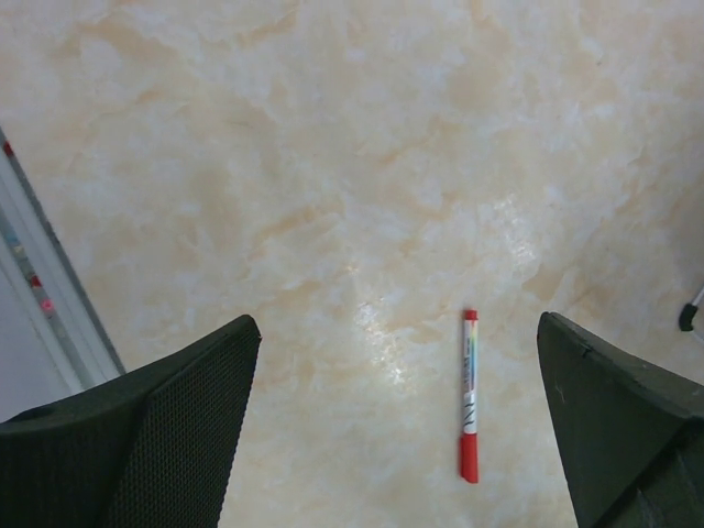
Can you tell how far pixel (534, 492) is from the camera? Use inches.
15.6 in
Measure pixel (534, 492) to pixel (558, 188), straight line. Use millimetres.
264 mm
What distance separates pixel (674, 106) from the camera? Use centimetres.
40.8 cm
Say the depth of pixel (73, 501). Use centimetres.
6.9 cm
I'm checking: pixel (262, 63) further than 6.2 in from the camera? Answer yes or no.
Yes
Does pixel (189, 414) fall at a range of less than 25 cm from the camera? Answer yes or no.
Yes
